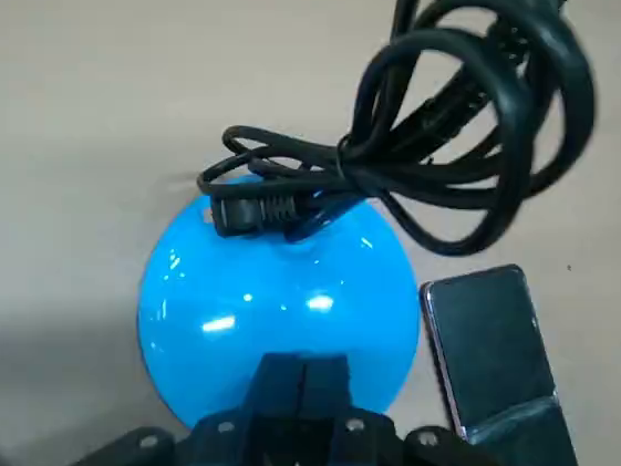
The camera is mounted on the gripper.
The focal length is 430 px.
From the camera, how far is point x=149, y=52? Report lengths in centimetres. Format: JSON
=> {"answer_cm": 22.2}
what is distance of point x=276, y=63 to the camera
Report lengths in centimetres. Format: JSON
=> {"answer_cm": 24.5}
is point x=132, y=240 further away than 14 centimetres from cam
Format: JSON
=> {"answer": true}
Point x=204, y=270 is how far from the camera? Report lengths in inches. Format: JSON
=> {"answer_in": 7.9}
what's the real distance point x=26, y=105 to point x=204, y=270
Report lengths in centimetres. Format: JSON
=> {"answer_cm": 10.8}
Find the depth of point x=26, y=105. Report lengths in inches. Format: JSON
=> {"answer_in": 7.8}
